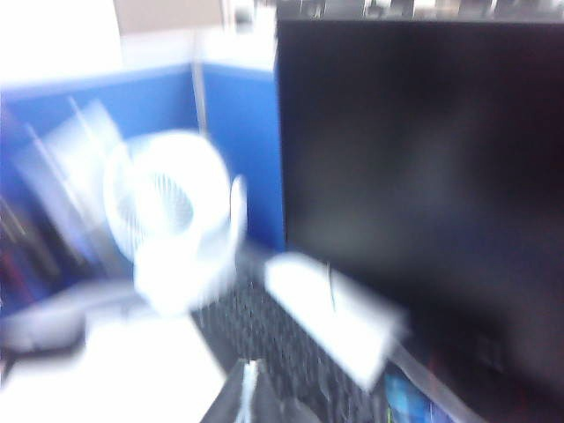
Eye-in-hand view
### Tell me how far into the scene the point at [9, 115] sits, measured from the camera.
619 mm

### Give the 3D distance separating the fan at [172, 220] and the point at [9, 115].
295 mm

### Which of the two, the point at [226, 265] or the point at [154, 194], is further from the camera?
the point at [226, 265]

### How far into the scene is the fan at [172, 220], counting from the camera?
723 mm

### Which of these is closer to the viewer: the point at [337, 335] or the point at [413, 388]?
the point at [413, 388]

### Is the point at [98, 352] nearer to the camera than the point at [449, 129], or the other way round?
the point at [449, 129]

